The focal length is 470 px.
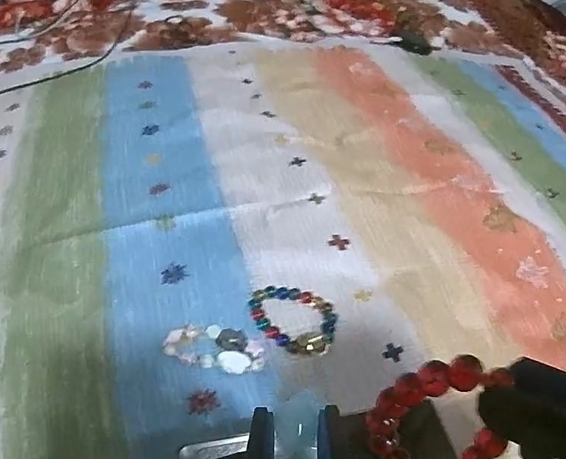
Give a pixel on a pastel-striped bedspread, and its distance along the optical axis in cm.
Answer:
(60, 235), 39.0 cm

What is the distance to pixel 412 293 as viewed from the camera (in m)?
0.37

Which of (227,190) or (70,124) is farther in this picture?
(70,124)

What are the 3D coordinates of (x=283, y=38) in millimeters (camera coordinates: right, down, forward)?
(-1, -341, 775)

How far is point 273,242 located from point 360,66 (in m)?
0.44

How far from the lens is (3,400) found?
26.5 centimetres

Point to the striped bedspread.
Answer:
[438,152]

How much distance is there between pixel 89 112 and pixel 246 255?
0.32m

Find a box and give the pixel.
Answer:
(211,454)

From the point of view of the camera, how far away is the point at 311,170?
1.584 feet

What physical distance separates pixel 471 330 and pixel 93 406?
0.971 feet

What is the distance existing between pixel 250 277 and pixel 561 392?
276 mm

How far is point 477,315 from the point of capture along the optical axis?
0.36 meters

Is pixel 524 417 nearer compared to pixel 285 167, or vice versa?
pixel 524 417

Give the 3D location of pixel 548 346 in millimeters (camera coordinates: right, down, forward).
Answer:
(233, 94, 348)

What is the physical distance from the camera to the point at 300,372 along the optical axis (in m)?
0.31

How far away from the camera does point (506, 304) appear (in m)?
0.38

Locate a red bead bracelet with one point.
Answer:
(438, 432)

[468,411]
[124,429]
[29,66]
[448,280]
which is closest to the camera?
[124,429]

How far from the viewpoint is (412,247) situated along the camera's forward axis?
412 mm

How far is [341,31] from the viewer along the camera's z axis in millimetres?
824
